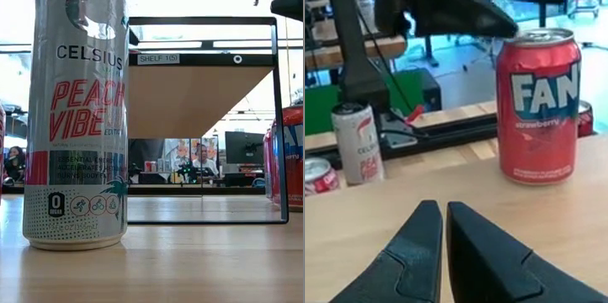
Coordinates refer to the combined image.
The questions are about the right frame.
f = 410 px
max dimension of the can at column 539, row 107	0.125 m
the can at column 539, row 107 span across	0.062 m
